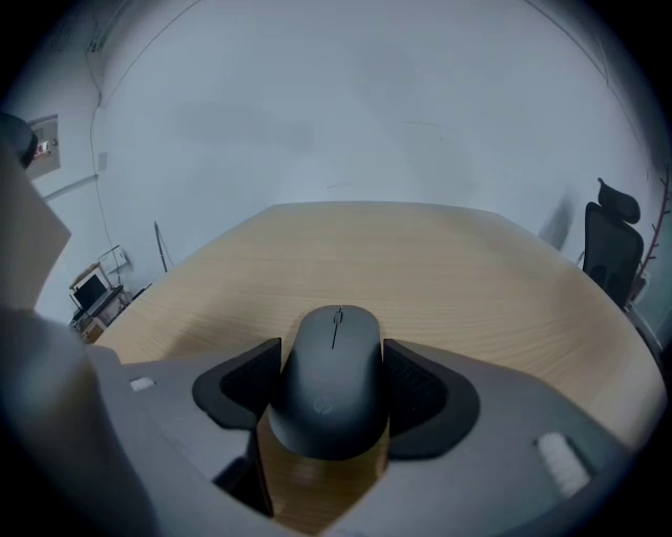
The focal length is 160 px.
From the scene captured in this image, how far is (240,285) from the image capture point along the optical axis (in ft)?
0.637

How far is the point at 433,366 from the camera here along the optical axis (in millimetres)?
51

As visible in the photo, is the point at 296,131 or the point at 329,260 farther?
the point at 296,131

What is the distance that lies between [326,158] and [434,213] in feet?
1.365

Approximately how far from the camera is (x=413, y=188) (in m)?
0.532

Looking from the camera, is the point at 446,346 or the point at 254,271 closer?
the point at 446,346

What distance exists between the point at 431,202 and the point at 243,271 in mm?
666

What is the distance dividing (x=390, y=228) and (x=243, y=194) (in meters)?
0.639

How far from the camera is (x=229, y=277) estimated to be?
21.0 cm

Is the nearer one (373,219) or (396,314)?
(396,314)

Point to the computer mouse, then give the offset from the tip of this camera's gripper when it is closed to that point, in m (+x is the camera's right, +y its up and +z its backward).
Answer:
(336,383), offset (0.008, -0.008, 0.036)

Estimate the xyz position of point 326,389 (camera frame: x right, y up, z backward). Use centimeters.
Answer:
(-0.5, -6.2, -6.7)

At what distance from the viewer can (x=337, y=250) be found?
26.4 centimetres

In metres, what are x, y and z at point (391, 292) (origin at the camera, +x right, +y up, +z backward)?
(0.064, -0.031, -0.175)

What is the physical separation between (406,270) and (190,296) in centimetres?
30.6

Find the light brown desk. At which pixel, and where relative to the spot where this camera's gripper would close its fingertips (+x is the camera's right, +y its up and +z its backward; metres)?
[441, 262], offset (0.170, 0.057, -0.111)

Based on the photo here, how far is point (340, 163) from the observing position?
1.698ft

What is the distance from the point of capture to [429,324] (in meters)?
0.133

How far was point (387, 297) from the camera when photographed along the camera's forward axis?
16.8cm
